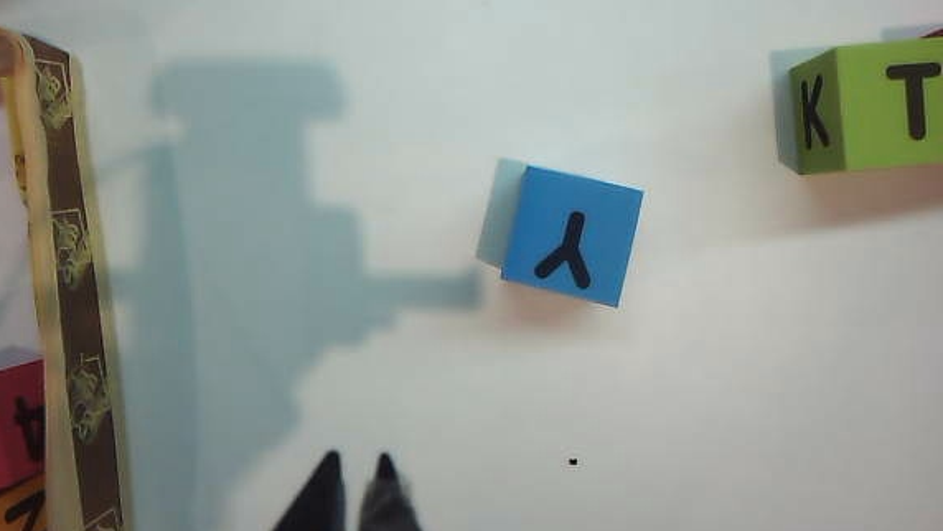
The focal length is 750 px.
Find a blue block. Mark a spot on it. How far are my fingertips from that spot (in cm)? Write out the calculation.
Where the fingertips would meet: pixel (356, 483), depth ~ 9.5 cm
Blue block: pixel (574, 221), depth ~ 31.4 cm
Forward = object depth - fingertip depth = 31.4 - 9.5 = 21.9 cm
Right of the fingertips ~ 7.0 cm
Down from the fingertips ~ -2.2 cm
Straight-line distance = sqrt(forward**2 + right**2 + down**2) = sqrt(21.9**2 + 7.0**2 + (-2.2)**2) = 23.1 cm
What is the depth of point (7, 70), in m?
0.380
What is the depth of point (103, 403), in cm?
37.2
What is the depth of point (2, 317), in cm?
39.0
